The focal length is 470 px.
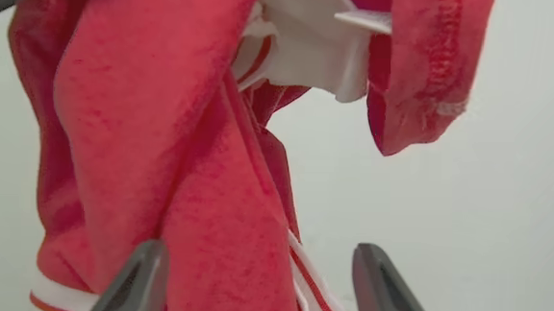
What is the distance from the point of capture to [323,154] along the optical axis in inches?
30.98

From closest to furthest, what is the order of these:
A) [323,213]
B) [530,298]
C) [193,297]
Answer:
1. [193,297]
2. [530,298]
3. [323,213]

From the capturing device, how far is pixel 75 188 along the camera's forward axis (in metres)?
0.14

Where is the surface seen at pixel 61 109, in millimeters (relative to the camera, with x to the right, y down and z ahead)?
(-61, -13, 133)

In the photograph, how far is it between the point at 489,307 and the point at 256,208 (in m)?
0.69

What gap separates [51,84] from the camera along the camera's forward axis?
5.43 inches

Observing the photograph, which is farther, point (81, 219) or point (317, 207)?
point (317, 207)

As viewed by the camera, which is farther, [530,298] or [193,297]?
[530,298]

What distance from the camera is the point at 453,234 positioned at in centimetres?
69.4

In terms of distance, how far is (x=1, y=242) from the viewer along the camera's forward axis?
75.7cm

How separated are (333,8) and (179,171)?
64 millimetres

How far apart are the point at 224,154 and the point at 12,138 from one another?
77.9cm

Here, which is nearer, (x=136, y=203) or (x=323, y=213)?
(x=136, y=203)

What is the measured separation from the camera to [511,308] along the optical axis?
0.67 m

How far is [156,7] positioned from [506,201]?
0.62 meters

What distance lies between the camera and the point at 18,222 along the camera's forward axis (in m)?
0.78

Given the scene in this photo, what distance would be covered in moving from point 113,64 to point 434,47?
0.09 m

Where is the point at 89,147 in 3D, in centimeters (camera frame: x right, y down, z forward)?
(-5.1, -0.2, 12.8)

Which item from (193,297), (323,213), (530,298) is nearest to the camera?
(193,297)

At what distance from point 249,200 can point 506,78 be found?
57.1cm

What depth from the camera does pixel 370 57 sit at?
0.481 ft

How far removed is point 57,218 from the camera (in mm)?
144

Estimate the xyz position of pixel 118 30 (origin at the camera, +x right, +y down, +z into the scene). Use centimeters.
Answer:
(-4.2, -3.3, 12.9)
